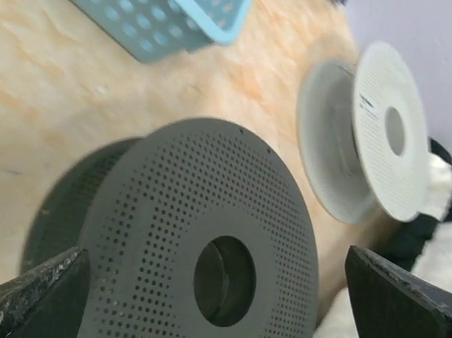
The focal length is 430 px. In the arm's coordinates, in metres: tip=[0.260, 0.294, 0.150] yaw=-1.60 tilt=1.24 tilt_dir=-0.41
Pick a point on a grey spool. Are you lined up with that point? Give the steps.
Grey spool: pixel (195, 335)
Where the gripper would land if it went straight down: (100, 261)
Gap right in the image ~ 0.062 m
Gap up in the image ~ -0.038 m
Image right, in the arm's axes = (cos(yaw), sin(yaw)) = (cos(-1.60), sin(-1.60)) = (-0.029, -1.000)
Image up, in the arm's axes = (-sin(yaw), cos(yaw)) = (1.000, -0.029)
Move = gap right * image right + gap up * image up = 0.062 * (-0.029, -1.000) + (-0.038) * (1.000, -0.029) = (-0.040, -0.061) m
Target = tip + move = (0.260, 0.294) + (-0.040, -0.061) = (0.220, 0.233) m
Distance to move = sqrt((-0.040)**2 + (-0.061)**2) = 0.073 m
Lined up (within 0.02 m)? 0.073 >= 0.02, so no
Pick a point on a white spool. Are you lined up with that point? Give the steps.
White spool: pixel (363, 141)
Where the gripper would land if it went straight down: (100, 261)
Gap right in the image ~ 0.267 m
Gap up in the image ~ 0.125 m
Image right, in the arm's axes = (cos(yaw), sin(yaw)) = (cos(-1.60), sin(-1.60)) = (-0.029, -1.000)
Image up, in the arm's axes = (-sin(yaw), cos(yaw)) = (1.000, -0.029)
Move = gap right * image right + gap up * image up = 0.267 * (-0.029, -1.000) + 0.125 * (1.000, -0.029) = (0.117, -0.271) m
Target = tip + move = (0.260, 0.294) + (0.117, -0.271) = (0.377, 0.023) m
Distance to move = sqrt(0.117**2 + (-0.271)**2) = 0.295 m
Lined up (within 0.02 m)? 0.295 >= 0.02, so no
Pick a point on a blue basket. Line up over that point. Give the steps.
Blue basket: pixel (172, 10)
Where the gripper would land if it went straight down: (100, 261)
Gap right in the image ~ 0.028 m
Gap up in the image ~ 0.140 m
Image right, in the arm's axes = (cos(yaw), sin(yaw)) = (cos(-1.60), sin(-1.60)) = (-0.029, -1.000)
Image up, in the arm's axes = (-sin(yaw), cos(yaw)) = (1.000, -0.029)
Move = gap right * image right + gap up * image up = 0.028 * (-0.029, -1.000) + 0.140 * (1.000, -0.029) = (0.139, -0.032) m
Target = tip + move = (0.260, 0.294) + (0.139, -0.032) = (0.399, 0.262) m
Distance to move = sqrt(0.139**2 + (-0.032)**2) = 0.143 m
Lined up already (within 0.02 m)? 0.143 >= 0.02, so no
